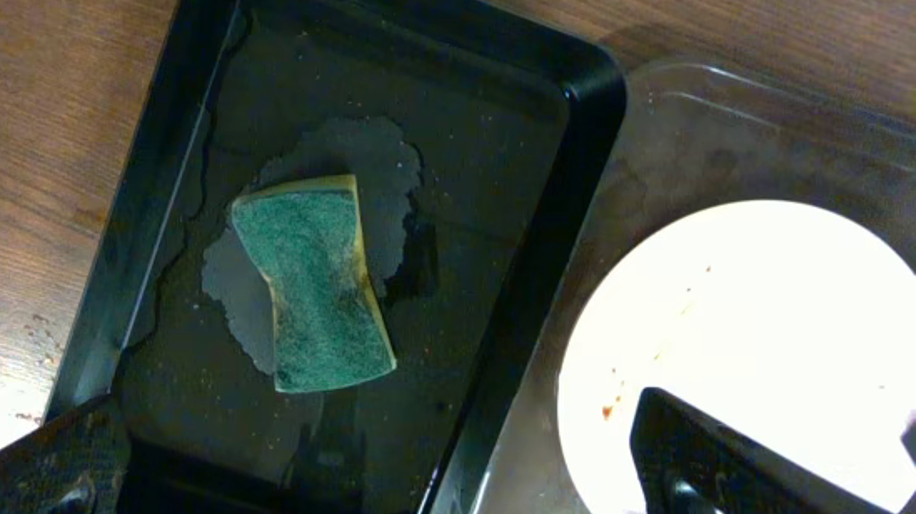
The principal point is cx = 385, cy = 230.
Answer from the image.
Compute the offset of the sponge from the fingertips (where they meet when closed) in the camera frame, x right, y down, z forward, in inches.
[-1.4, -1.3, 5.5]
